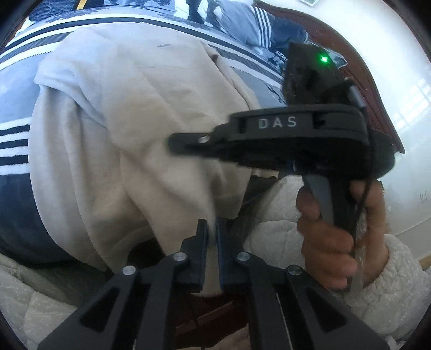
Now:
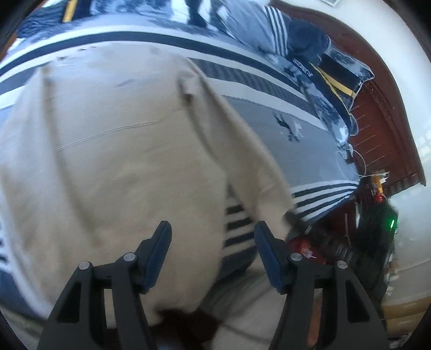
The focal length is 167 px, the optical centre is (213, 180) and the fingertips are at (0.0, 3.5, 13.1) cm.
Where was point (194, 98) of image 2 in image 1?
[216, 60]
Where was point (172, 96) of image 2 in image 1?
[204, 55]
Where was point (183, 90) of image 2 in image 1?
[209, 53]
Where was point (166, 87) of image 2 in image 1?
[196, 51]
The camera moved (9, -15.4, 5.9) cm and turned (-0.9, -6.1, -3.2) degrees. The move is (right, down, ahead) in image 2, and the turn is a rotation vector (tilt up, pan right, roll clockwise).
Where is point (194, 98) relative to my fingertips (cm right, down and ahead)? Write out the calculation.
Match in image 1: (216, 60)
Lens distortion: too large to triangulate
Depth by eye: about 26.8 cm
Right of the camera: about -3.4 cm
Down from the camera: about -14.5 cm
From the fingertips = (right, down, depth) - fingertips = (-3.4, -14.5, 26.8) - (0.0, 3.5, 13.1) = (-3.4, -18.0, 13.7) cm
Would closing now pinch that exact spot? no
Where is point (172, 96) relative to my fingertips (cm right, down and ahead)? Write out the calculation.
Match in image 1: (204, 55)
Lens distortion: noticeable, but triangulation still works here
Without the rotation = (204, 55) rotated by (0.9, 6.1, 3.2) degrees = (229, 51)
Parallax in x = 229 - 172 = 57 px
Pixels from centre = 229 - 213 = 16 px
Depth = (focal length * move right - pixels from centre * move ahead) / parallax = (167 * 9 - 16 * 5.9) / 57 = (1503 - 94.4) / 57 = 1408.6 / 57 = 24.7 cm
Right of the camera: about -6.8 cm
Down from the camera: about -14.0 cm
From the fingertips = (right, down, depth) - fingertips = (-6.8, -14.0, 24.7) - (0.0, 3.5, 13.1) = (-6.8, -17.5, 11.6) cm
Would closing now pinch that exact spot? no
